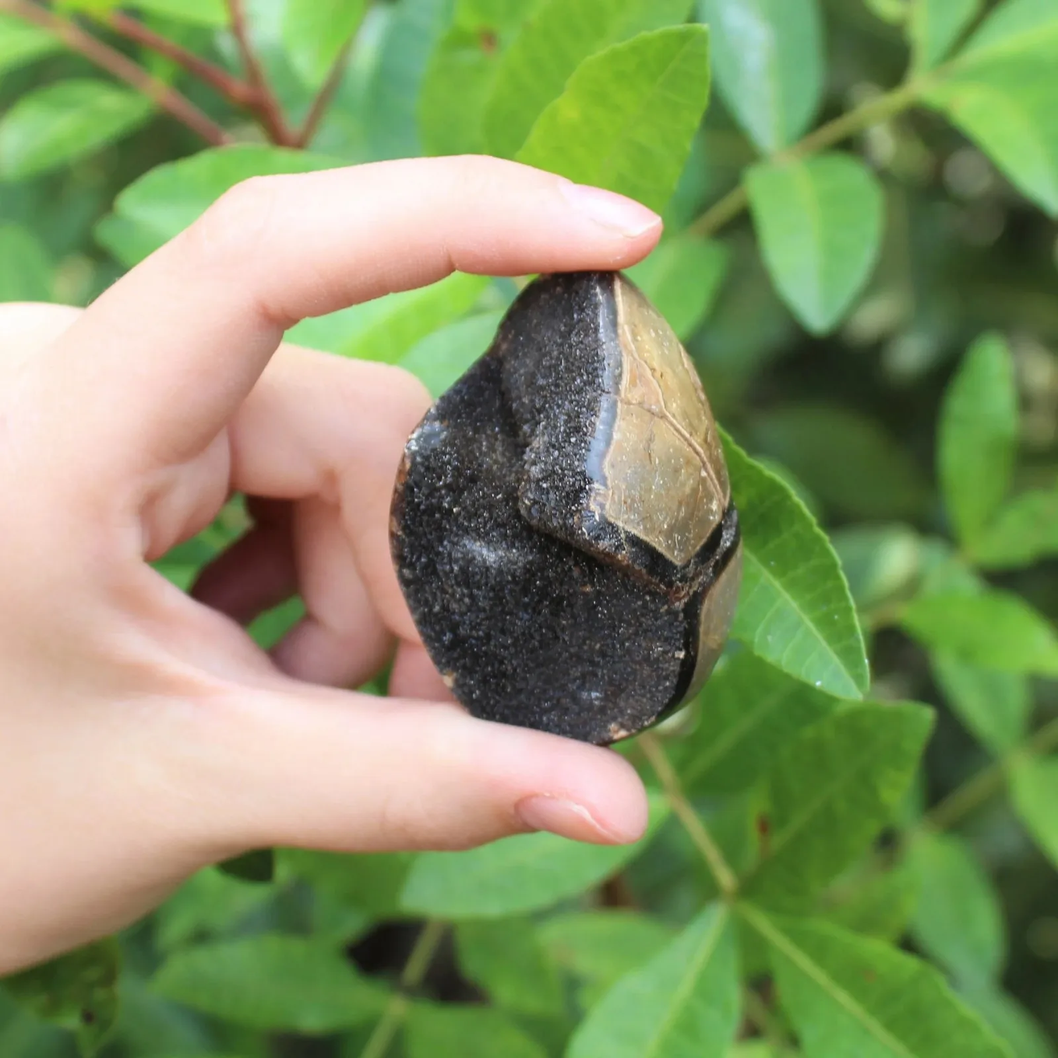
1. Any idea how far the green leaf at column 793, row 586 is from the spot at column 688, row 580?
0.016 m
2. Determine the distance from the spot at column 417, row 783 to the black mineral specimen at column 572, row 520.
0.045 m
3. Between the spot at column 467, row 200 and the spot at column 267, row 623, what's the distance?
0.113 m
4. I need to know which is nearer the camera, the black mineral specimen or the spot at column 267, row 623.
The black mineral specimen
5. Tell me the distance from the camera to the green leaf at column 793, row 586.
0.246 m
6. I want to know how far the spot at column 467, row 200 is from the camera.
0.236 m
